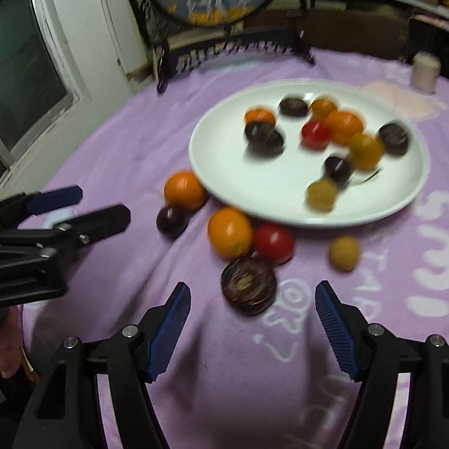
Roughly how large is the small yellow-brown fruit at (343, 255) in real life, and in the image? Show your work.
True size ≈ 2.5 cm
Edge pixels: (339, 270), (350, 236)
Size in the image = √((350 - 339)² + (270 - 236)²) = 36 px
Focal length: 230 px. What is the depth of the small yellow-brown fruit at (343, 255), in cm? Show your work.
Depth = focal length × true size / size in the image = 230 × 2.5 / 36 = 16.0 cm
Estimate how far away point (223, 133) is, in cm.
25.6
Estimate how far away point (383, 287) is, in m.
0.146
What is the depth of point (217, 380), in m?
0.126
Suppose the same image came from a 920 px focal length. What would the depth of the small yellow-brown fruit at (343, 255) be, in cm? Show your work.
Depth = focal length × true size / size in the image = 920 × 2.5 / 36 = 63.9 cm
